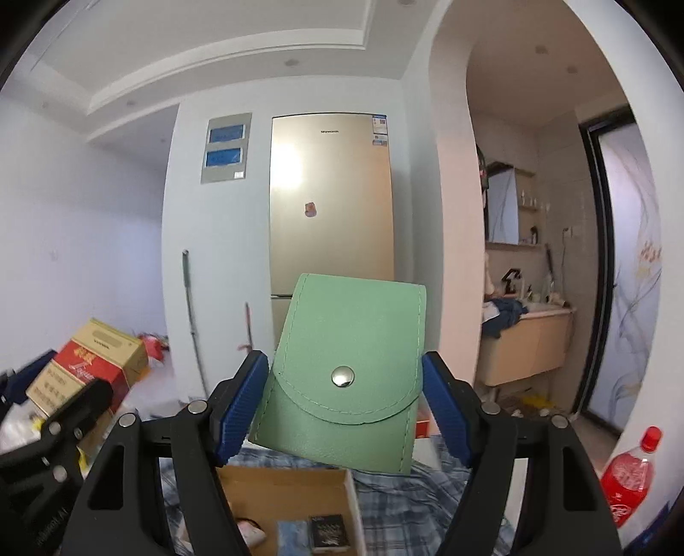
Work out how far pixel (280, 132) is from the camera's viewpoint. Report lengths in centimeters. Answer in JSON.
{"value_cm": 100.5}
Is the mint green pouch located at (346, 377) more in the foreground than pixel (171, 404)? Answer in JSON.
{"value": true}
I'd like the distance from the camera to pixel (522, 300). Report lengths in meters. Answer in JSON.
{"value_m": 1.575}
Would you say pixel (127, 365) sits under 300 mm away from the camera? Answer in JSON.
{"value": true}
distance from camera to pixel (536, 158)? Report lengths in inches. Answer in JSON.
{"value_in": 60.9}
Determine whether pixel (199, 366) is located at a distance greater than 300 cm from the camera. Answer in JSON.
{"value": false}
